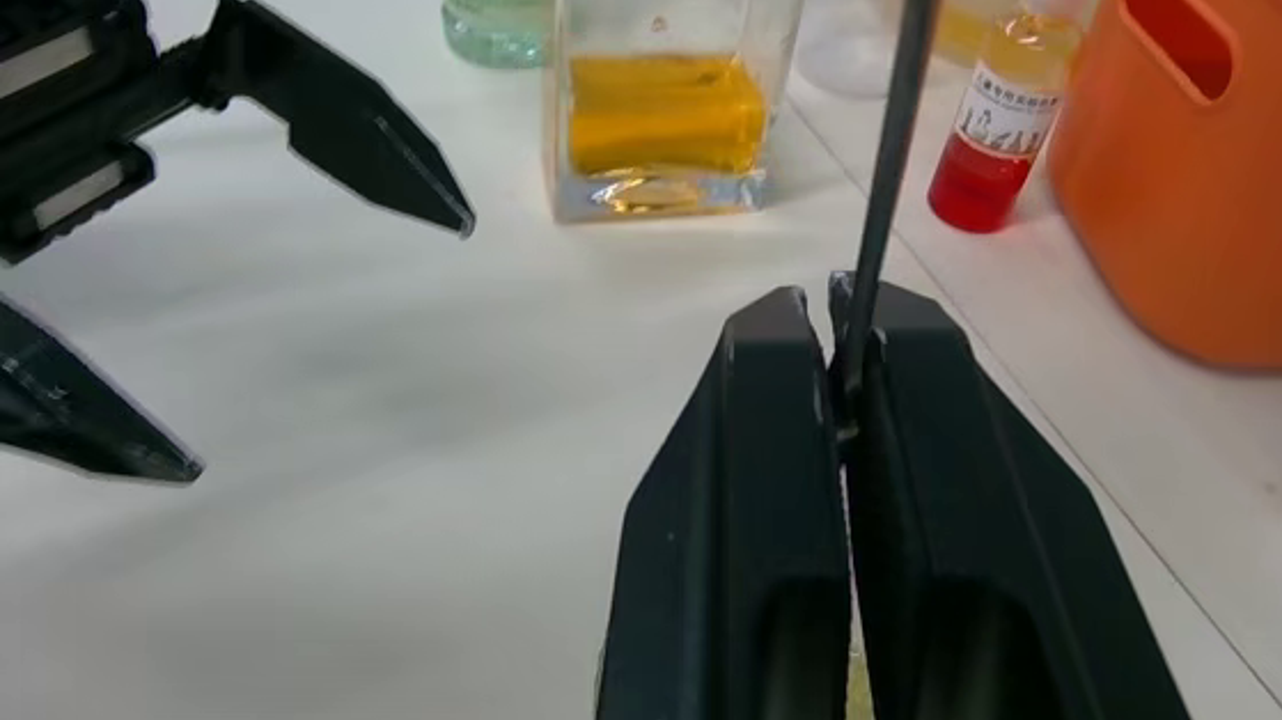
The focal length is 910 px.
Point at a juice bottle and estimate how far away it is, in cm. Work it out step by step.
Pixel: (1012, 102)
Endpoints: (980, 48), (1064, 78)
Size in pixels = sqrt((1064 - 980)^2 + (78 - 48)^2) = 89 px
Real size ≈ 3.6 cm
Distance = focal length * real size / size in pixels = 910 * 3.6 / 89 = 36.8 cm
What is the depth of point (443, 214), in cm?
21.1
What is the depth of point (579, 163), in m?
0.360
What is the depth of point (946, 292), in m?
0.381
